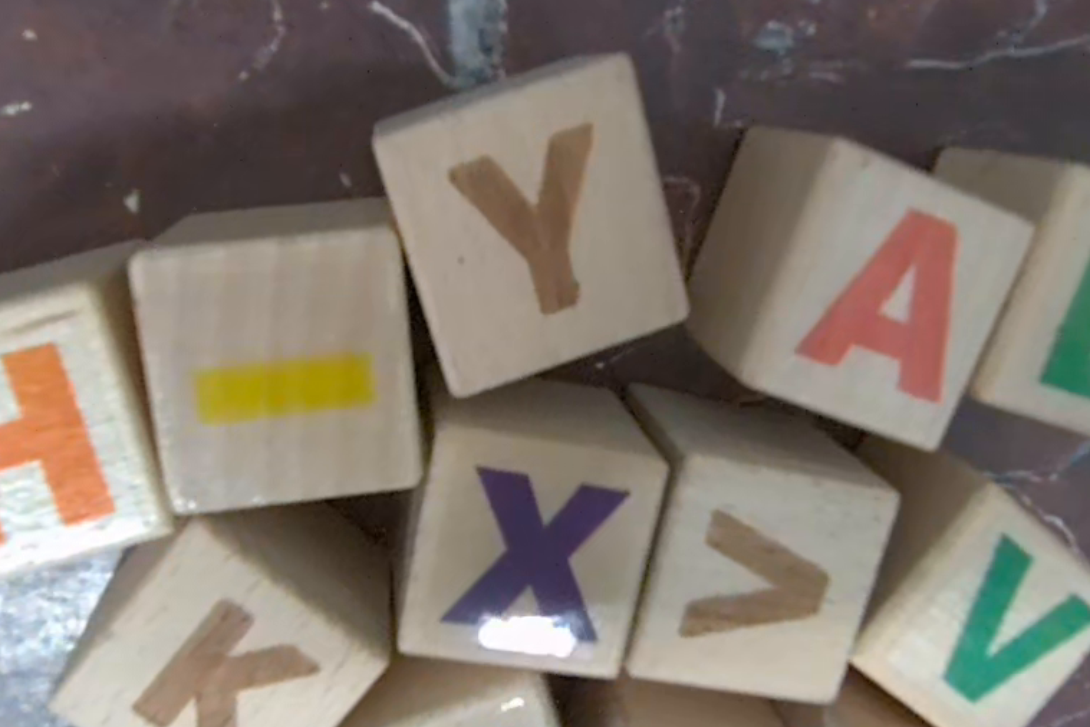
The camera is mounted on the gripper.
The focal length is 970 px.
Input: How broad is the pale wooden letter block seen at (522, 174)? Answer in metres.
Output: 0.030 m
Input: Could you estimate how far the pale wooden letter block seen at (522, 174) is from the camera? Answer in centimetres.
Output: Its depth is about 10.9 cm.
